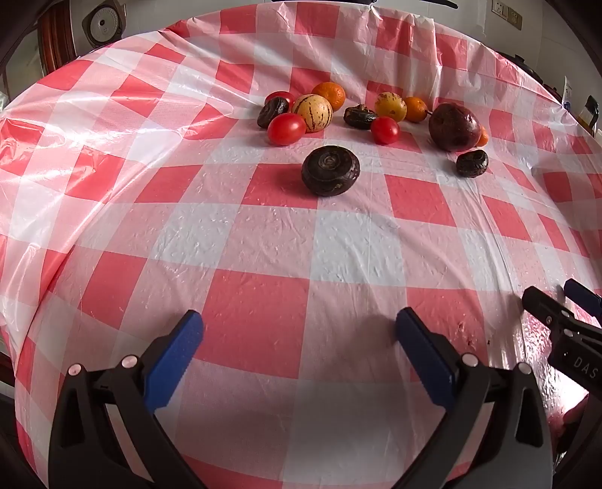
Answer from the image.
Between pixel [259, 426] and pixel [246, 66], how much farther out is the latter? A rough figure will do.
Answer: around 175 mm
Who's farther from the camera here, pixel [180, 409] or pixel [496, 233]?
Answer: pixel [496, 233]
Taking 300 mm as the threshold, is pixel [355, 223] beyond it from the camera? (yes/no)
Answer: no
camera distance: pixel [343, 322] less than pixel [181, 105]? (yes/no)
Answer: yes
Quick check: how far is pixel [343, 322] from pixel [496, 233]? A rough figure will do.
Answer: around 166 mm
